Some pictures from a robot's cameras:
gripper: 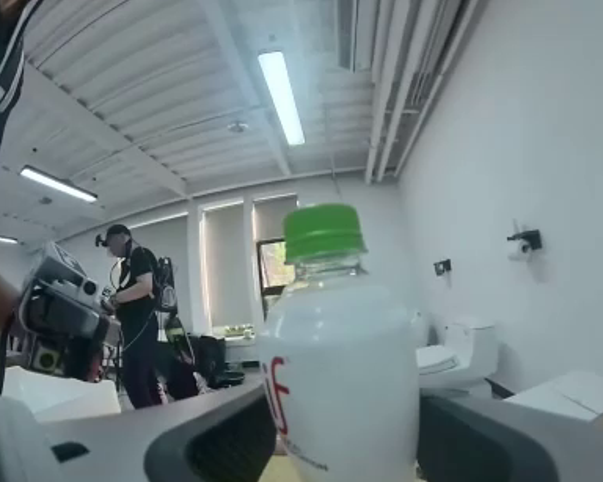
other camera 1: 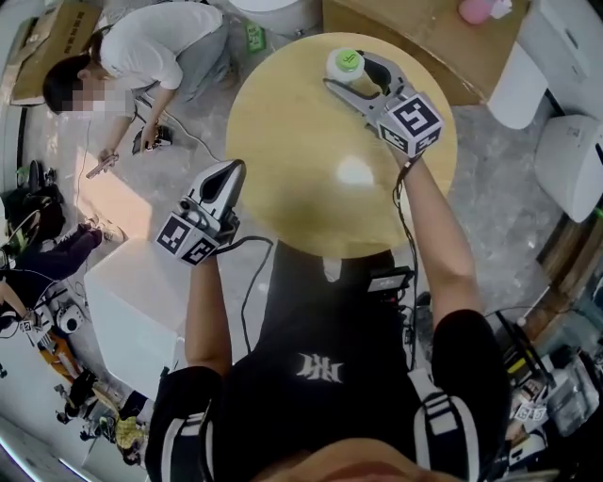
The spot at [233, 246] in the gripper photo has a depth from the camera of 3.70 meters.
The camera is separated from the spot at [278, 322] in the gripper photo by 0.07 meters.
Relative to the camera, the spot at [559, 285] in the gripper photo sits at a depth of 0.69 meters.
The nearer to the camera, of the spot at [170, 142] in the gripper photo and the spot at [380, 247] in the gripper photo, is the spot at [170, 142] in the gripper photo.
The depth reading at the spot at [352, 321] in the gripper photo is 0.06 meters.
